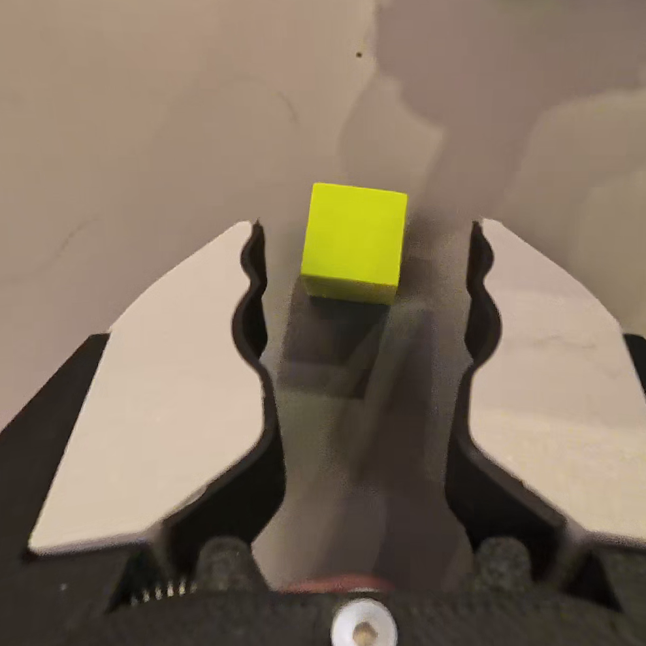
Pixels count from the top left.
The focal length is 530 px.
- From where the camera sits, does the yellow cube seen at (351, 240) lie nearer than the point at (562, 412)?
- no
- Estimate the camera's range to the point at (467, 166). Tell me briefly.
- Along the camera's viewing axis, the point at (467, 166) is 16.1cm out.
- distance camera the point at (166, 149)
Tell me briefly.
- The camera is separated from the point at (166, 149) by 16.7cm.
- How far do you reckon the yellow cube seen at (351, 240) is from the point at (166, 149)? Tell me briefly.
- The 3D distance between the yellow cube seen at (351, 240) and the point at (166, 149) comes to 7.4cm.
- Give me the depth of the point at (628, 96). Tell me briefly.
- In this image, the depth of the point at (628, 96) is roughly 16.2cm.
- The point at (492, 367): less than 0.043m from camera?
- no
